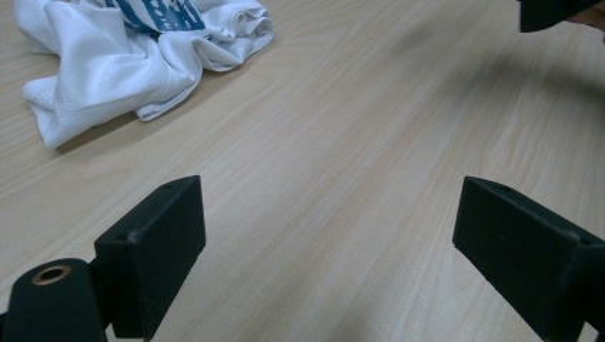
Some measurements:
shallower of the spot at pixel (x=301, y=107) and the spot at pixel (x=296, y=181): the spot at pixel (x=296, y=181)
the cloth at (x=136, y=57) depth estimate: 18.9 centimeters
proximity winner the spot at pixel (x=494, y=117) vs the spot at pixel (x=253, y=227): the spot at pixel (x=253, y=227)
